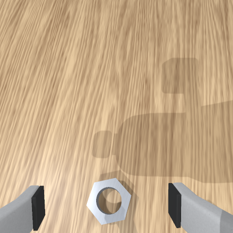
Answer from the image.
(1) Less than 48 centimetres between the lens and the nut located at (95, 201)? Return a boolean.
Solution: true
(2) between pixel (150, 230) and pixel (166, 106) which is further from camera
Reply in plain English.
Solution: Pixel (166, 106).
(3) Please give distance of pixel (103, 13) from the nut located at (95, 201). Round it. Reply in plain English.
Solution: I get 27 centimetres.
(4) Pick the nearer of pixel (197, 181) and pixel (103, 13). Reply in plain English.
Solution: Pixel (197, 181) is nearer the lens.
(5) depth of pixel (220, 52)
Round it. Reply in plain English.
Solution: 29 centimetres, roughly.
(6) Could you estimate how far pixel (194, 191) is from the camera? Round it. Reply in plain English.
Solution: 22 centimetres or so.
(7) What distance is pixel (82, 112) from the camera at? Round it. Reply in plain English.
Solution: Approximately 26 centimetres.
